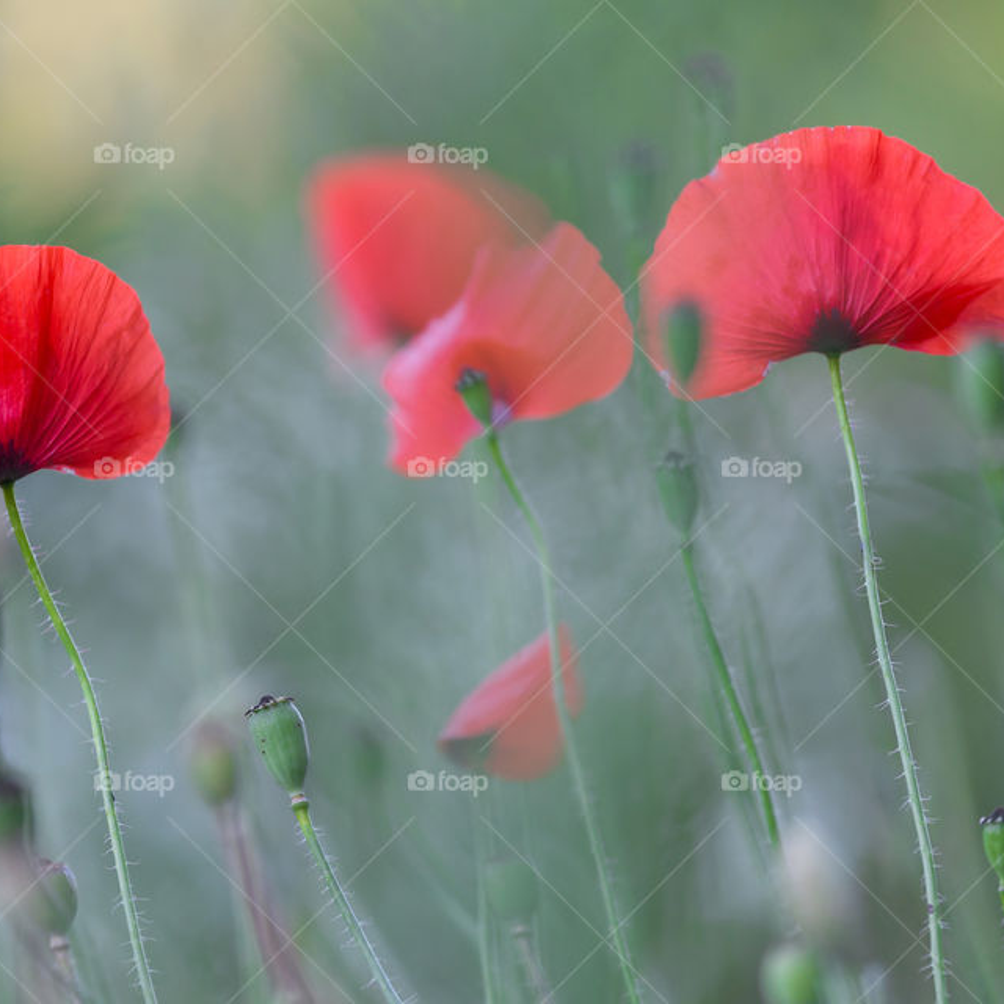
camera to the red poppy flower at 827,256 distance pls
Measure in centimeters.
about 33.1 cm

depth of the green seed pod at 281,741
Measure in centimeters.
about 31.4 cm

What is the distance between the camera and point 16,333? Measure in centimeters.
about 33.2 cm

Find the distance between point 915,295 and the camera. Measure in centimeters.
about 33.8 cm

Distance of point 745,189 from the lens? Measure in centimeters.
about 32.7 cm

